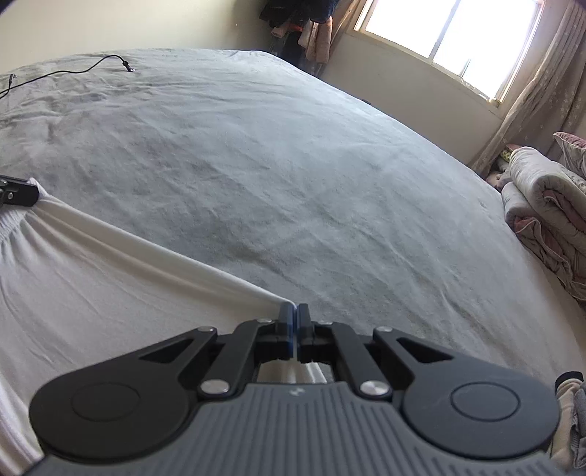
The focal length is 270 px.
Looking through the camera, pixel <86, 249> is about 14.6 centimeters away.
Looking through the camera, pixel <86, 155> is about 22.8 centimeters away.
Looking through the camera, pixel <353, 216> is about 32.3 centimeters away.
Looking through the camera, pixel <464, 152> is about 183.5 centimeters away.
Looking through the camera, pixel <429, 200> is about 48.1 centimeters away.
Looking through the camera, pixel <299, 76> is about 109.1 centimeters away.
